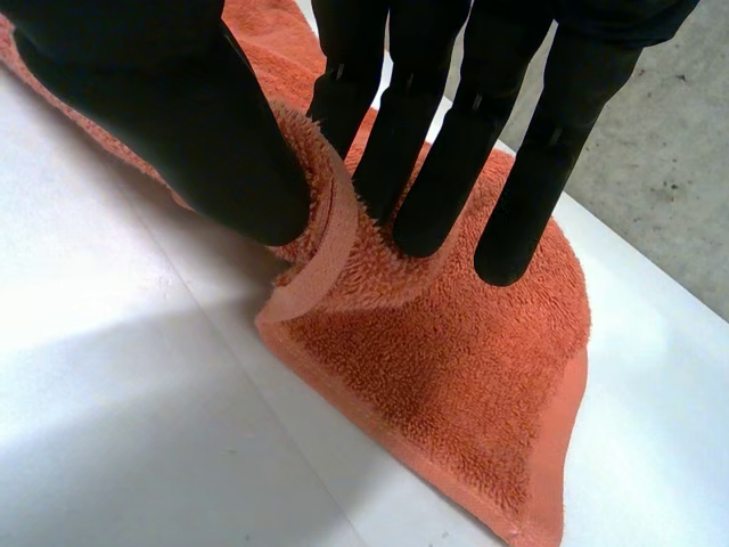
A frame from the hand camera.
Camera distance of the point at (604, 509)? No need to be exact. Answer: 21 centimetres, roughly.
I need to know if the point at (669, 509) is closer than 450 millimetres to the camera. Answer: yes
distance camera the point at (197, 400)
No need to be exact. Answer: 14 centimetres from the camera.
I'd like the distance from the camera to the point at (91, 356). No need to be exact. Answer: Its depth is about 13 centimetres.
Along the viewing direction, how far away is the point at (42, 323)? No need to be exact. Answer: 14 centimetres.
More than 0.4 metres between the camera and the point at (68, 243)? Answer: no
